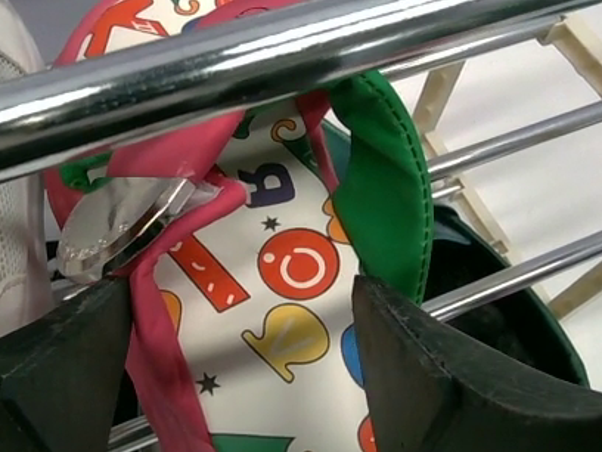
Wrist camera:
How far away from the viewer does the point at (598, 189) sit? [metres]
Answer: The camera is 0.492 metres from the point at (598, 189).
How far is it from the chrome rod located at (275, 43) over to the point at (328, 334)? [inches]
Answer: It's about 3.9 inches.
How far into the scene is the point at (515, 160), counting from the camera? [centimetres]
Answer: About 50.0 centimetres from the camera.
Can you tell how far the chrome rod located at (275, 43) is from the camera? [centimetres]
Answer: I'd say 9.8 centimetres.
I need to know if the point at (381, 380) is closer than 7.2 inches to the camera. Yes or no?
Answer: yes
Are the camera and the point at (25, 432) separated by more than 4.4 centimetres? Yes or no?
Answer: yes
